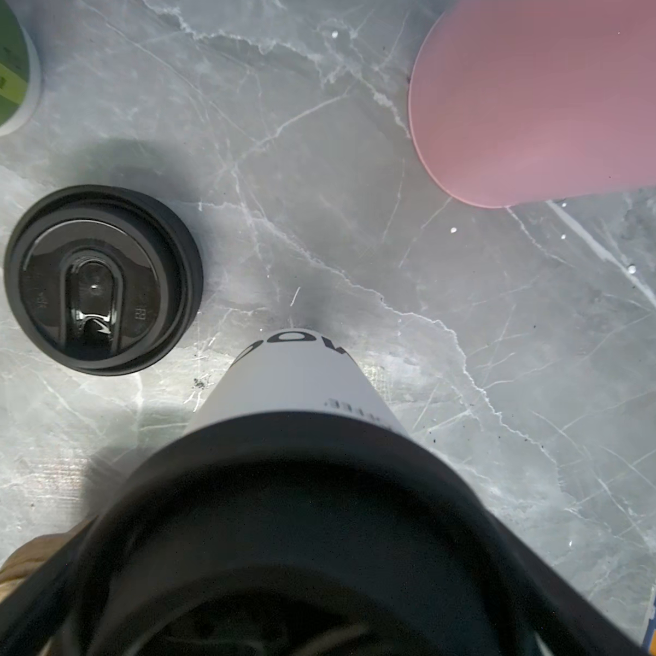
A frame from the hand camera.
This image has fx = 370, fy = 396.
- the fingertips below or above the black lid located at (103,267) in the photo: below
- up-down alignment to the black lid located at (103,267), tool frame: 31 mm up
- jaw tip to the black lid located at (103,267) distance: 139 mm
